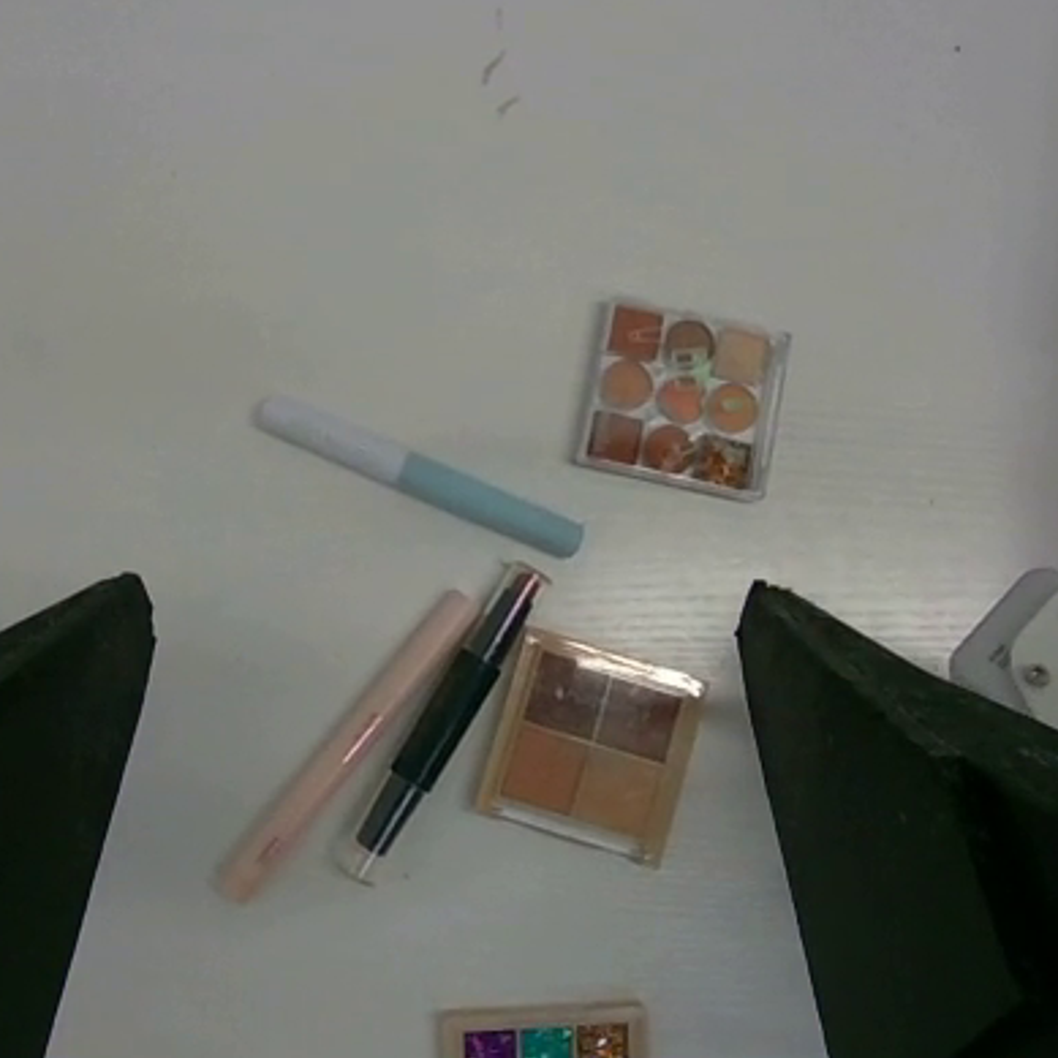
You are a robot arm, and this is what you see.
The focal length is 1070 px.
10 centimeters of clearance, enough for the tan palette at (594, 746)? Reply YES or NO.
YES

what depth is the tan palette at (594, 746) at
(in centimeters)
37.6

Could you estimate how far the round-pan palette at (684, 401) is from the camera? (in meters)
0.398

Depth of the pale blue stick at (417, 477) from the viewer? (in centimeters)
38.4

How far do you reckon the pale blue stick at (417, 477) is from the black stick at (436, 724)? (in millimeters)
87

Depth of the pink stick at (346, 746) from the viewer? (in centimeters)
37.1

